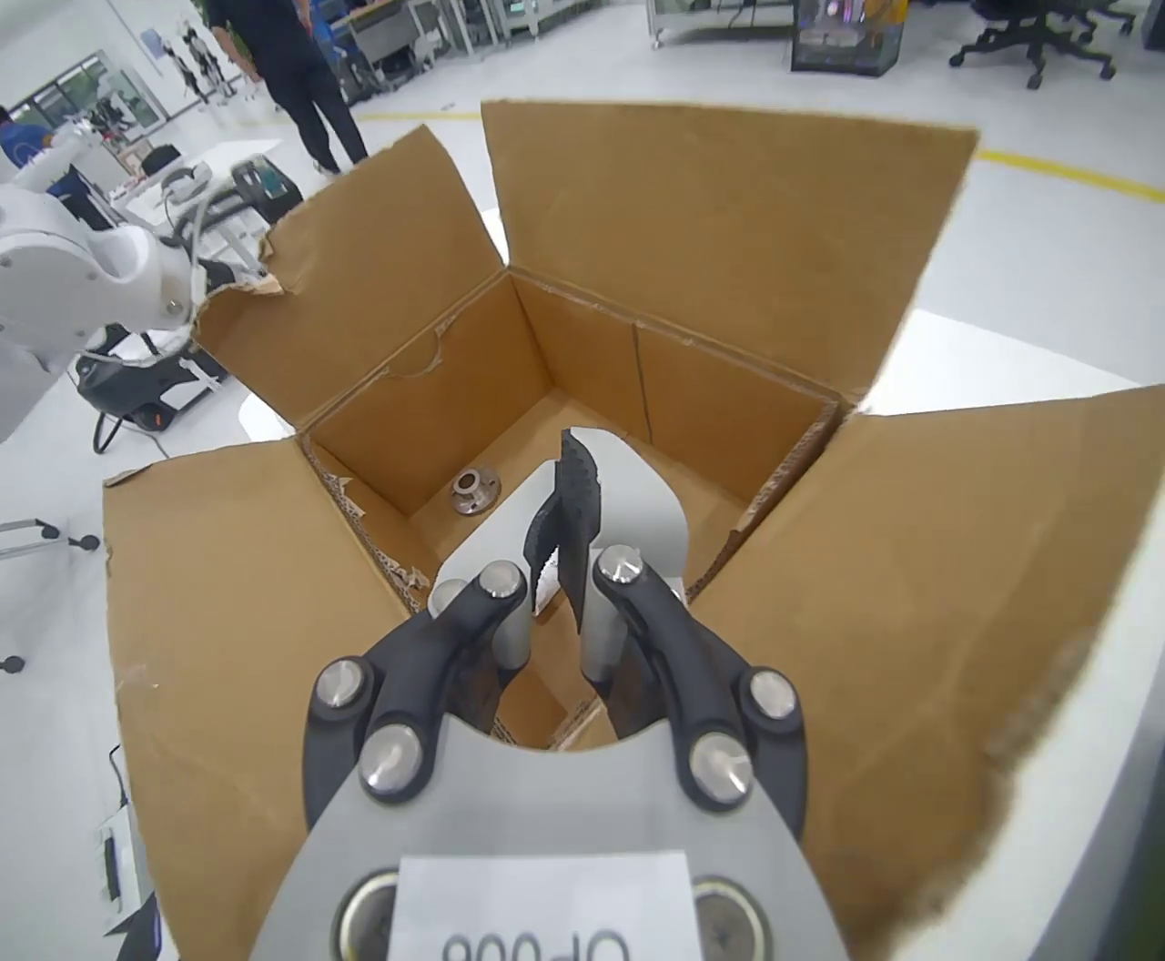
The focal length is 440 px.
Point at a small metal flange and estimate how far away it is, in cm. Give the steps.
Location: (475, 493)
Endpoints: (451, 492), (500, 492)
Span in the image = 500 - 451 = 49 px
Real span: about 4.7 cm
Depth = focal length * real span / span in the image = 440 * 4.7 / 49 = 42.2 cm
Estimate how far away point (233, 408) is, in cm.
179.0
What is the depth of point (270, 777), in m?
0.156
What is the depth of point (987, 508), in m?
0.135
